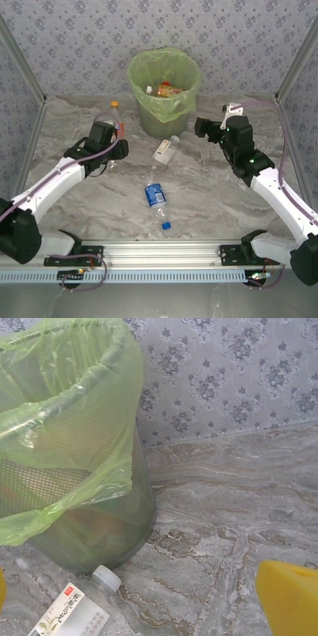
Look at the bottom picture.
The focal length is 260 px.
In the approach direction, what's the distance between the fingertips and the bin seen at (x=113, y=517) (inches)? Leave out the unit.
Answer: 8.1
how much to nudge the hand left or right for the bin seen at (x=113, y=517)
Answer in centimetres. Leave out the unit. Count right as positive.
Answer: -1.8
